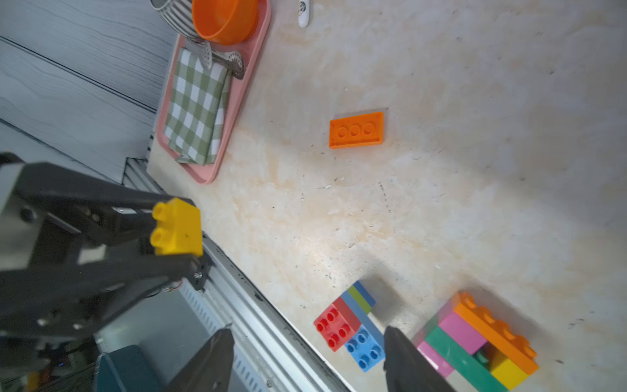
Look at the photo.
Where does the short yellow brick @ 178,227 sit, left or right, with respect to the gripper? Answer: Left.
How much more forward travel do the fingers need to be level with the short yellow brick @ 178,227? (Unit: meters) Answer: About 0.039 meters.
